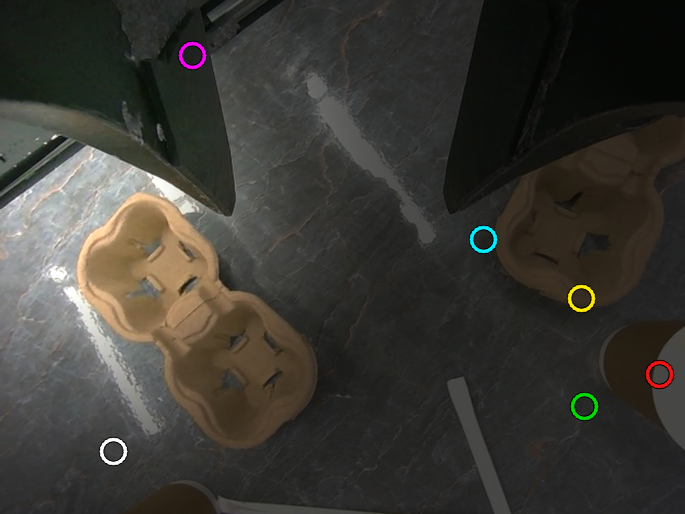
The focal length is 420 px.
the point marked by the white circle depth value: 14 in
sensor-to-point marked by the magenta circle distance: 4 in
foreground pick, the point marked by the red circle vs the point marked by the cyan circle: the point marked by the red circle
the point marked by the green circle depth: 13 in
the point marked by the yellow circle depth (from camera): 12 in
